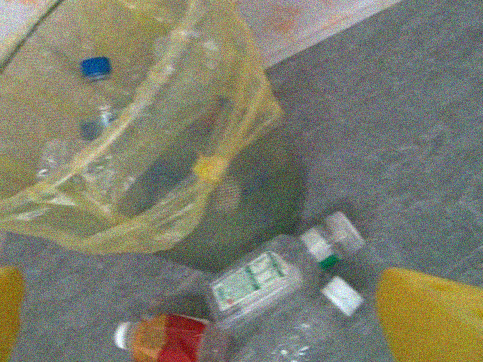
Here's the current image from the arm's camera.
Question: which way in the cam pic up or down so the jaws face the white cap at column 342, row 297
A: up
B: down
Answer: B

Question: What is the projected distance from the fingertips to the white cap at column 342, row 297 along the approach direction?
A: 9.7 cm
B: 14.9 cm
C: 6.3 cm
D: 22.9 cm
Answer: B

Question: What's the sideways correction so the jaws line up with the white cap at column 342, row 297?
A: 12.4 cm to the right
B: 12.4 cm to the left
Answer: A

